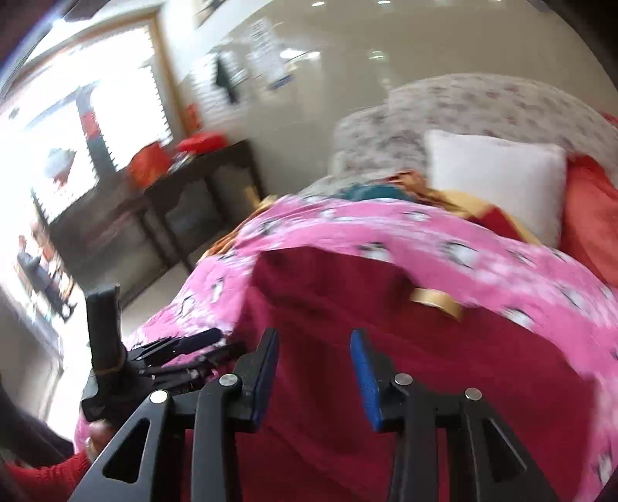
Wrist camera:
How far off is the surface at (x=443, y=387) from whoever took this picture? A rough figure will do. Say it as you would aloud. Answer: fifteen centimetres
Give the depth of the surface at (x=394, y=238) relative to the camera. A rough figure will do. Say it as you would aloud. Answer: twenty-nine centimetres
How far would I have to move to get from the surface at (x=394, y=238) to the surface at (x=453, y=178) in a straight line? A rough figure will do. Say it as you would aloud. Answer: thirty-seven centimetres
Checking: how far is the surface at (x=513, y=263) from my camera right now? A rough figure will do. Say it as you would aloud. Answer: twenty-three centimetres
